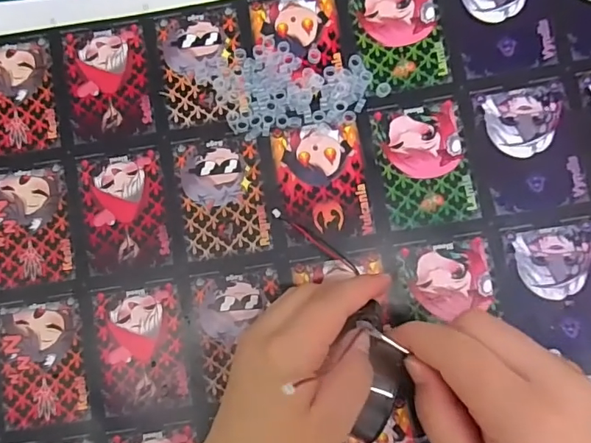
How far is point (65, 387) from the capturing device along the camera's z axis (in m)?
0.288

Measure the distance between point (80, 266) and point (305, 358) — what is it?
0.552 ft

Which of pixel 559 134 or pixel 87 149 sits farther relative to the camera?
pixel 559 134

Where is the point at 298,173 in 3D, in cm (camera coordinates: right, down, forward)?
(-0.1, -3.1, 32.7)

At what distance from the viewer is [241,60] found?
0.333m

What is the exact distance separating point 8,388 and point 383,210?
27.2 cm

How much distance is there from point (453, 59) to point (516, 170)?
3.28 inches

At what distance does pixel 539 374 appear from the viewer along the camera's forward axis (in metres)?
0.217

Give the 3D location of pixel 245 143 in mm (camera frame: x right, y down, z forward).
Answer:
(-37, -52, 326)

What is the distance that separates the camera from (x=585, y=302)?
33.2 centimetres

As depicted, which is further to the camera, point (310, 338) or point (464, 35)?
point (464, 35)

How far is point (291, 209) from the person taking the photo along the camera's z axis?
1.060ft

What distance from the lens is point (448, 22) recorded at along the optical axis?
0.348m

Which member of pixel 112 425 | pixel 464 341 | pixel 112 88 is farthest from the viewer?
pixel 112 88

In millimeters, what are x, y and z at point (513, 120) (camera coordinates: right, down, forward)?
(136, -64, 345)

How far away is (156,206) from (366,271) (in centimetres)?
14.5

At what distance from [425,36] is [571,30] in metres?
0.091

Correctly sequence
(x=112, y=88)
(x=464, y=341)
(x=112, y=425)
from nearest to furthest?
(x=464, y=341) < (x=112, y=425) < (x=112, y=88)

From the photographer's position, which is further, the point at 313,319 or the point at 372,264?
the point at 372,264

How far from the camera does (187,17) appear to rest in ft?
1.103

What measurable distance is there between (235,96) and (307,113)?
0.050m

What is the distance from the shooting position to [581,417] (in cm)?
21.2

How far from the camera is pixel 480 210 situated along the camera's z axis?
333 mm
